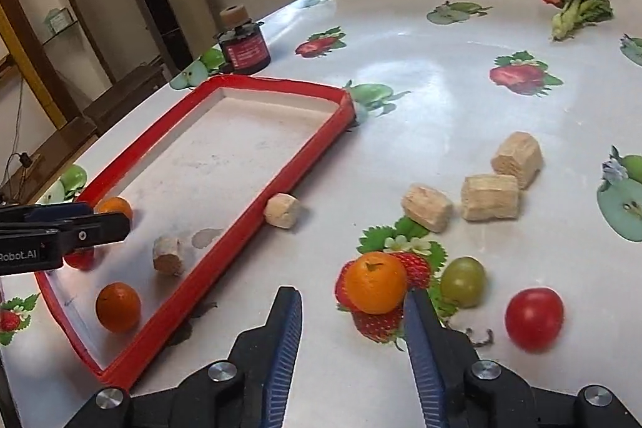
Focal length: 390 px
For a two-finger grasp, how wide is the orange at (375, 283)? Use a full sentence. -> The orange at (375, 283) is roughly 0.035 m across.
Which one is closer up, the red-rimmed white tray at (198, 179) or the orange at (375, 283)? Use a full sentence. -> Of the red-rimmed white tray at (198, 179) and the orange at (375, 283), the lower depth value goes to the orange.
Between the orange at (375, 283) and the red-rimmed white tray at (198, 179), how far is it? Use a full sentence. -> The straight-line distance between the red-rimmed white tray at (198, 179) and the orange at (375, 283) is 0.215 m.
